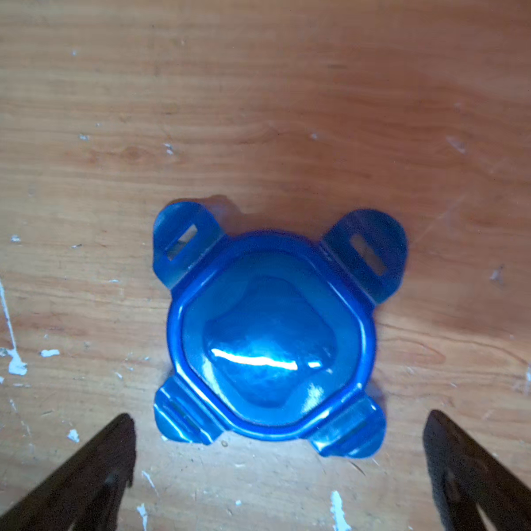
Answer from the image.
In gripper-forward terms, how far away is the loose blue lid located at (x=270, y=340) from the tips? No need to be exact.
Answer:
approx. 3 cm
